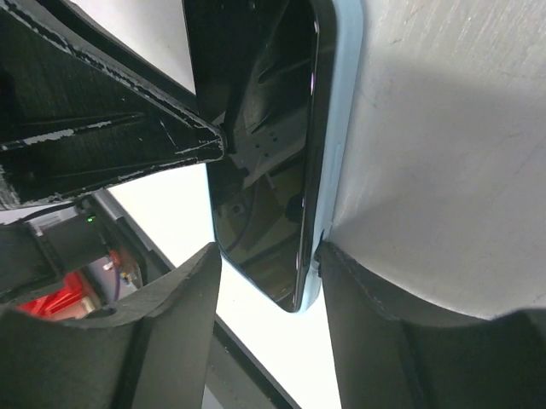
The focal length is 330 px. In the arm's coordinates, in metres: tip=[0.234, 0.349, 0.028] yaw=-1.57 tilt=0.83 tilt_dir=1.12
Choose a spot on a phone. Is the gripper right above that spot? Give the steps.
Phone: at (274, 187)
Spot straight below the gripper: (279, 242)
Offset right in the image ~ -0.002 m
Offset up in the image ~ 0.028 m
Image right, in the arm's axes = (cos(yaw), sin(yaw)) = (cos(-1.57), sin(-1.57)) = (0.001, -1.000)
Image up, in the arm's axes = (-sin(yaw), cos(yaw)) = (1.000, 0.001)
Move = offset right * image right + offset up * image up = -0.002 * (0.001, -1.000) + 0.028 * (1.000, 0.001) = (0.028, 0.002) m
Goal = tip + move = (0.234, 0.349) + (0.028, 0.002) = (0.262, 0.351) m
Distance to move = sqrt(0.028**2 + 0.002**2) = 0.028 m
Lined up (within 0.02 m)? 0.028 >= 0.02, so no
